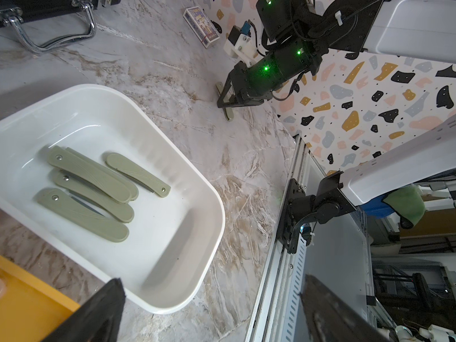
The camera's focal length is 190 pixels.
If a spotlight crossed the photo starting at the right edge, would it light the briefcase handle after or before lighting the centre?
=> After
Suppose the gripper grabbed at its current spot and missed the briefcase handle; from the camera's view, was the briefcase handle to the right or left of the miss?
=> Left
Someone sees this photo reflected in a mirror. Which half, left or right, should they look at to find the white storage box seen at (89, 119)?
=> Right
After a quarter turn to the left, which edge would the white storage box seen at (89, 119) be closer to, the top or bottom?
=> Bottom
